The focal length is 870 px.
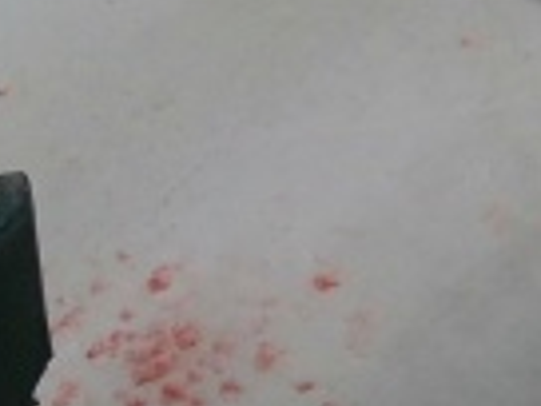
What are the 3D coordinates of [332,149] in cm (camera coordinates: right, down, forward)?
(1.2, -1.1, 17.6)

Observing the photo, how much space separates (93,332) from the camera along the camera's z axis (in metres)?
0.161

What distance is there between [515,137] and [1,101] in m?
0.119

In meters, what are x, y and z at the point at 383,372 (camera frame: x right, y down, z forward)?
(0.019, 0.028, 0.143)

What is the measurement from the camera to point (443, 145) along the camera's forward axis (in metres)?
0.170

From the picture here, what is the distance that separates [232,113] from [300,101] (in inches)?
0.58

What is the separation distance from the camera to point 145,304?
163mm

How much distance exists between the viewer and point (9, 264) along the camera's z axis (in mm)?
102

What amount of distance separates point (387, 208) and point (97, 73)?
83 millimetres

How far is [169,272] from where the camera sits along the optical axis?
16.6 centimetres

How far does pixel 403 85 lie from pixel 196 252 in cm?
5.6

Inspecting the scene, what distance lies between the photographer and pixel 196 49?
20.5cm

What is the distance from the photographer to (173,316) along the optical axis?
160 millimetres

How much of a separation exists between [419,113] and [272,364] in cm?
6.2

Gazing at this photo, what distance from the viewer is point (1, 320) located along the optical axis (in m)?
0.098

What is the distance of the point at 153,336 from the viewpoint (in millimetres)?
158

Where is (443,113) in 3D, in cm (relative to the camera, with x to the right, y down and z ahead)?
(3.5, -1.8, 17.6)

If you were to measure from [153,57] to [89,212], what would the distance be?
0.045 metres
